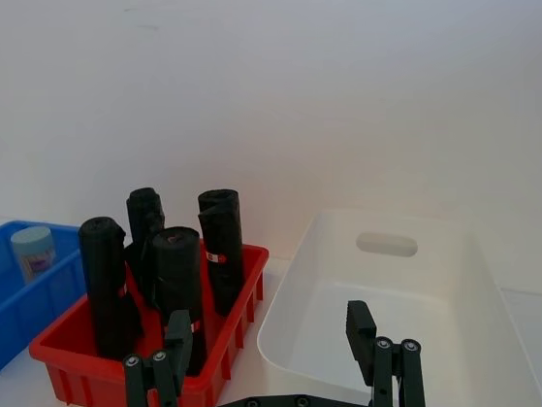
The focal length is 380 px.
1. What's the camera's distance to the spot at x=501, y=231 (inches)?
20.3 in
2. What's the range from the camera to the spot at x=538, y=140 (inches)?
18.3 in
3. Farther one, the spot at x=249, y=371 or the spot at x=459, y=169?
the spot at x=459, y=169
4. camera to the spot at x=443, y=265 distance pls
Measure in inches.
19.5 in
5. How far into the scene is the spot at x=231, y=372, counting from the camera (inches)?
16.2 in
